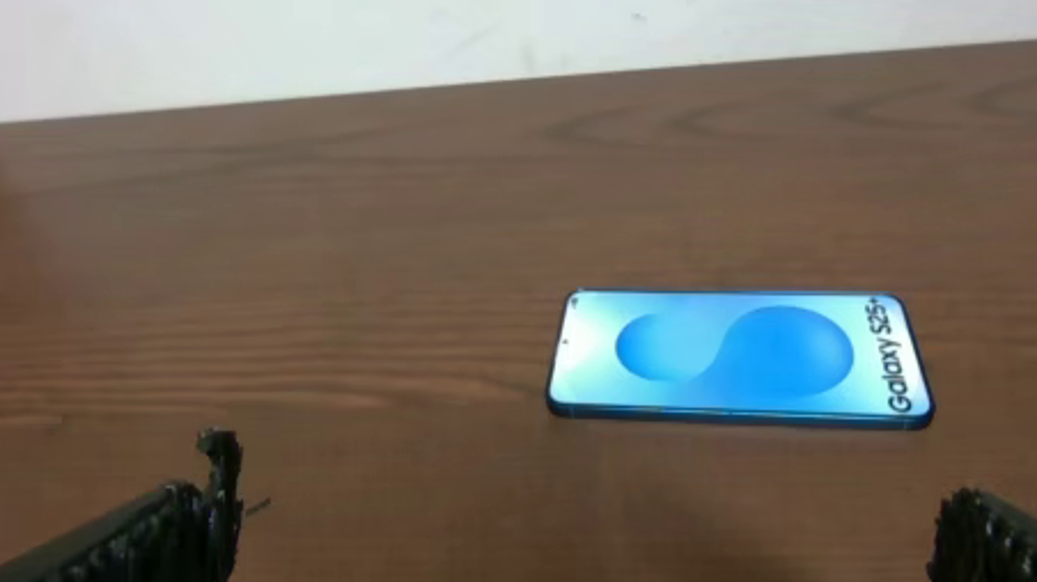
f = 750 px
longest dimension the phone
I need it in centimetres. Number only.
15.8
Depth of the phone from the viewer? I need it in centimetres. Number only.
32.9
